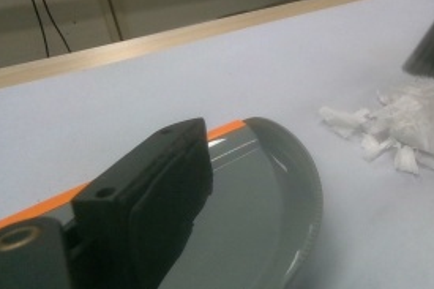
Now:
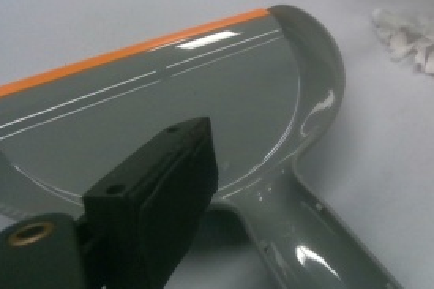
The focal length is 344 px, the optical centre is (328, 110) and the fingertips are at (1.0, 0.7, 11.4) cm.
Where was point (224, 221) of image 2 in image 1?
out of view
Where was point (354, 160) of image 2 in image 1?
[339, 275]
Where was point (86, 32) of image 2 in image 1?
[62, 162]
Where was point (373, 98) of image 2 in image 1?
[352, 203]
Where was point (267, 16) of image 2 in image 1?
[244, 127]
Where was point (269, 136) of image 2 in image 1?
[253, 262]
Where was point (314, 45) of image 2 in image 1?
[290, 154]
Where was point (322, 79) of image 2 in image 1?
[301, 190]
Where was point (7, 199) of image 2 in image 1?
out of view
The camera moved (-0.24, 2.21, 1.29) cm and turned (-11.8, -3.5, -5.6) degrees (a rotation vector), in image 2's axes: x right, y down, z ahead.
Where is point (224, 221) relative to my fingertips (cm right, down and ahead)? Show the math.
In image 1: out of view, so can't triangulate
Depth ≈ 14.9 cm
Right of the camera = (x - centre x) × depth / focal length = (224 - 328) × 14.9 / 344 = -4.5 cm
Down from the camera = (y - centre y) × depth / focal length = (221 - 110) × 14.9 / 344 = 4.8 cm
Offset = (right, down, depth) - fingertips = (-4.5, 4.8, 14.9) - (1.0, 0.7, 11.4) = (-5.5, 4.1, 3.5) cm
Between the fingers? no
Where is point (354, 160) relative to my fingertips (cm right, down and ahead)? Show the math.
In image 1: (339, 275)
Lens distortion: small
Without the rotation = (339, 275) rotated by (11.8, 3.5, 5.6) degrees = (347, 196)
Disparity in y = 196 - 160 = 36 px
Pixels from centre = 196 - 110 = 86 px
Depth = (focal length × move down - pixels from centre × move ahead) / disparity = (344 × 2.21 - 86 × 1.29) / 36 = (760.24 - 110.94) / 36 = 649.3 / 36 = 18.0 cm
Right of the camera = (x - centre x) × depth / focal length = (354 - 328) × 18.0 / 344 = 1.4 cm
Down from the camera = (y - centre y) × depth / focal length = (160 - 110) × 18.0 / 344 = 2.6 cm
Offset = (right, down, depth) - fingertips = (1.4, 2.6, 18.0) - (1.0, 0.7, 11.4) = (0.4, 1.9, 6.6) cm
Between the fingers? no
